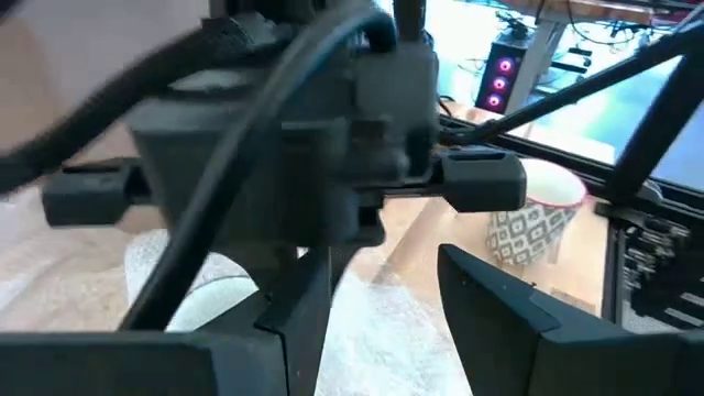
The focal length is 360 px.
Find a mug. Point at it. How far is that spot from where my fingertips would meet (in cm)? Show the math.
Where the fingertips would meet: pixel (387, 263), depth ~ 11.0 cm
Mug: pixel (526, 230), depth ~ 37.9 cm
Ahead = object depth - fingertip depth = 37.9 - 11.0 = 26.9 cm
Right of the fingertips ~ 17.3 cm
Down from the fingertips ~ 1.2 cm
Straight-line distance = sqrt(ahead**2 + right**2 + down**2) = sqrt(26.9**2 + 17.3**2 + 1.2**2) = 32.0 cm
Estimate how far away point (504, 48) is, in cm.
203.2
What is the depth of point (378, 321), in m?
0.36
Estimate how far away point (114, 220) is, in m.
0.14
